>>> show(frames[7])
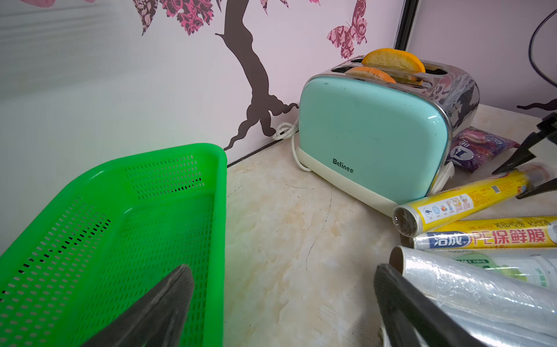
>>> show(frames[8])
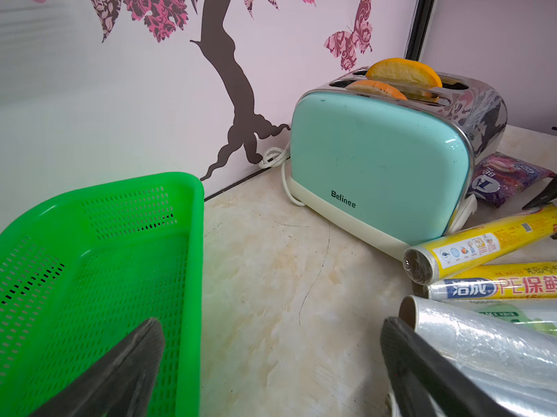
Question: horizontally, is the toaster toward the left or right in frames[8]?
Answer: right

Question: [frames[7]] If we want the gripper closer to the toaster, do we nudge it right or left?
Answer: right

